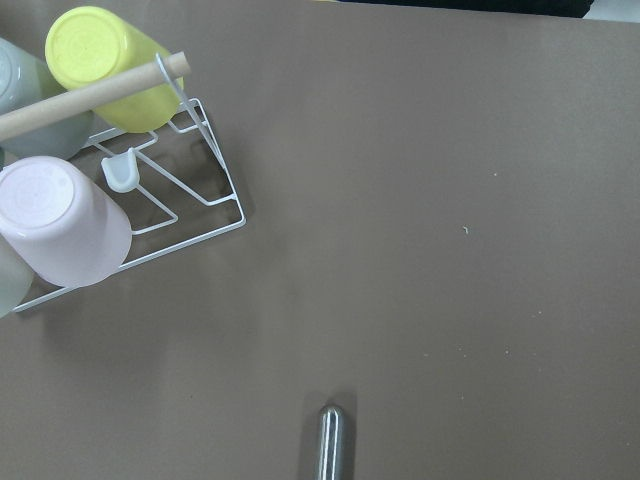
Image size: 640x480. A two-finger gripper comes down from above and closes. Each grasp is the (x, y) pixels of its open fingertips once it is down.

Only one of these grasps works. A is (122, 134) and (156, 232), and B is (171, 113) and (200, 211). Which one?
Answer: A

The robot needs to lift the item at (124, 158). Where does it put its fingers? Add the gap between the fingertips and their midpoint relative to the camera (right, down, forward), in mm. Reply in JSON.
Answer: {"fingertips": [[135, 137], [174, 214]], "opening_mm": 61, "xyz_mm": [-111, -45, 313]}

